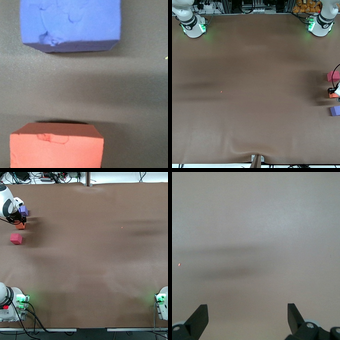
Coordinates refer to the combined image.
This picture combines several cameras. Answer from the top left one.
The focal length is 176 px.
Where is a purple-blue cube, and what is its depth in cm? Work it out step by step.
Location: (70, 18)
Opposite edges: (20, 23), (120, 23)
Span in pixels = 120 - 20 = 100 px
Actual span ≈ 6.0 cm
Depth = focal length · actual span / span in pixels = 176 · 6.0 / 100 = 10.6 cm
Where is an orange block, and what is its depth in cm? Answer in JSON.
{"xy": [56, 163], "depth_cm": 12.3}
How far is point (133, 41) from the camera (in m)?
0.156
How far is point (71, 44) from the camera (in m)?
0.118
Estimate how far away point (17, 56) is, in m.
0.169
